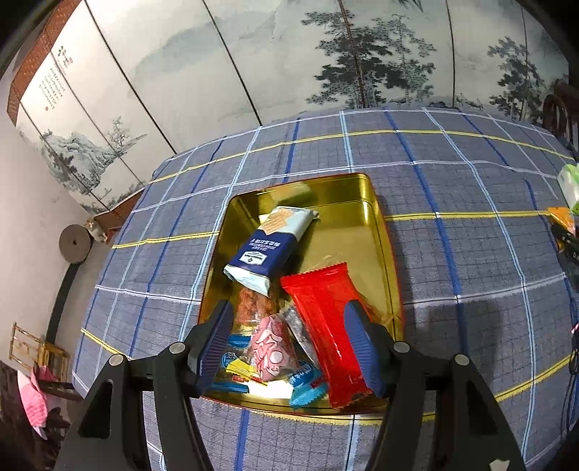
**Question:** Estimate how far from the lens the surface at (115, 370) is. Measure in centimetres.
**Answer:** Roughly 5 cm

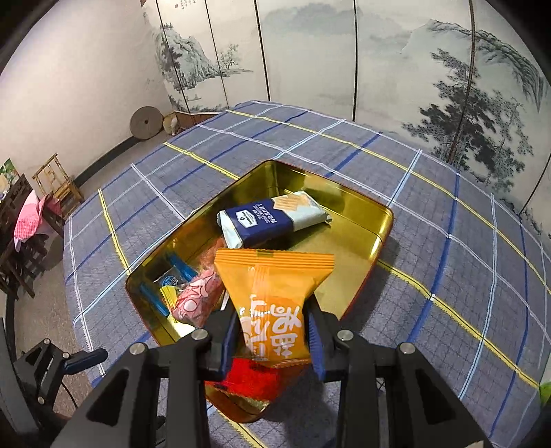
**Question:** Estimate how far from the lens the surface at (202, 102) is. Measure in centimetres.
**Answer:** Roughly 144 cm

